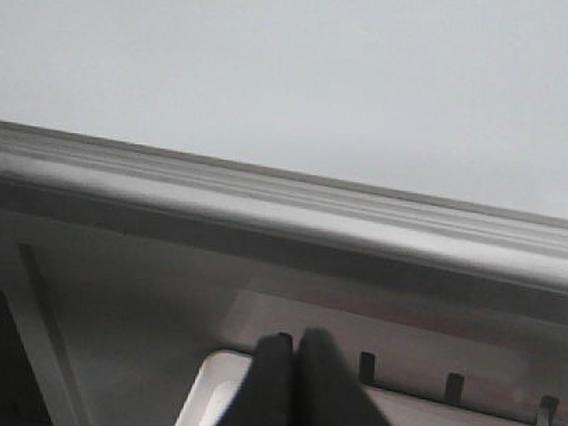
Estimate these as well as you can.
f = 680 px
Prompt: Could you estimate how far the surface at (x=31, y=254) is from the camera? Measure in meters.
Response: 0.323

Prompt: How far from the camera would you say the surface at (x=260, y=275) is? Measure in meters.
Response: 0.258

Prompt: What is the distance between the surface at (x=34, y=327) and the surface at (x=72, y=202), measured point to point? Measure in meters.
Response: 0.136

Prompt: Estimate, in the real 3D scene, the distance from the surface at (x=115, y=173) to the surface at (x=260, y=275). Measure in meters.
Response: 0.064

